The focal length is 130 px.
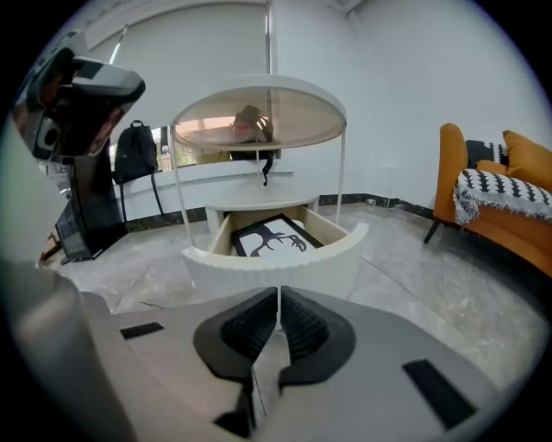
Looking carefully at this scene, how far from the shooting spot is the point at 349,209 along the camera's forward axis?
3.394ft

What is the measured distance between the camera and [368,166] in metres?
1.146

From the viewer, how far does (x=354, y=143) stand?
1.012 meters

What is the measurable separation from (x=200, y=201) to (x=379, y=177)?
1638 millimetres

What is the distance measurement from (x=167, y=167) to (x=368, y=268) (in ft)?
4.354

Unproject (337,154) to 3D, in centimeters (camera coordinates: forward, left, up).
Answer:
(101.8, -51.3, 59.7)

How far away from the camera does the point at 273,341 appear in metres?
0.196

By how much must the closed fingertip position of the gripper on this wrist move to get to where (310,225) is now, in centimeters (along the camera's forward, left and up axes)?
(26.5, -9.9, 4.4)

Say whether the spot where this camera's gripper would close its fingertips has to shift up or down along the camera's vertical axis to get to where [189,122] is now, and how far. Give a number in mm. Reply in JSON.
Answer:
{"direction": "up", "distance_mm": 325}

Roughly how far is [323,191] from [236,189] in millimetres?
729

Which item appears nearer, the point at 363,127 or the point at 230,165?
the point at 230,165

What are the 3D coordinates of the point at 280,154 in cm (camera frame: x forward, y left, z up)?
(89.8, -1.1, 50.7)

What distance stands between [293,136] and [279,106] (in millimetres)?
323

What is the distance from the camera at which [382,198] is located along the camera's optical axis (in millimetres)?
1089

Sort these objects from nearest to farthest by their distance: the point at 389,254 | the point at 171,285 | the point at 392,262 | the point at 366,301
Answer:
1. the point at 366,301
2. the point at 171,285
3. the point at 392,262
4. the point at 389,254

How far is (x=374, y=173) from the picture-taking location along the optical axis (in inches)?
44.40

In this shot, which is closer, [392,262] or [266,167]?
[392,262]

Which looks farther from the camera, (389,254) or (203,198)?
(203,198)

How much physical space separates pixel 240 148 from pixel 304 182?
0.572 m

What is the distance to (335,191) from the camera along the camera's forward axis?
1148 millimetres

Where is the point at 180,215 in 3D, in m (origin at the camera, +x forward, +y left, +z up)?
(0.840, 0.736, 0.056)

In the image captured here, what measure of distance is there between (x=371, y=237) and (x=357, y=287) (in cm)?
35.5

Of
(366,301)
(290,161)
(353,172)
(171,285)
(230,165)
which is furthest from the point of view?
(353,172)

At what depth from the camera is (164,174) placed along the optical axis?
2.298 feet

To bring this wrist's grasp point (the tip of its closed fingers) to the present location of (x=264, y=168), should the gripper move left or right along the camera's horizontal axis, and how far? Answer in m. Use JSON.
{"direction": "left", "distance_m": 0.093}

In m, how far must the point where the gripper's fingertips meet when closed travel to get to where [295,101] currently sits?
0.344

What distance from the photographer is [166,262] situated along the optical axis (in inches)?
16.62
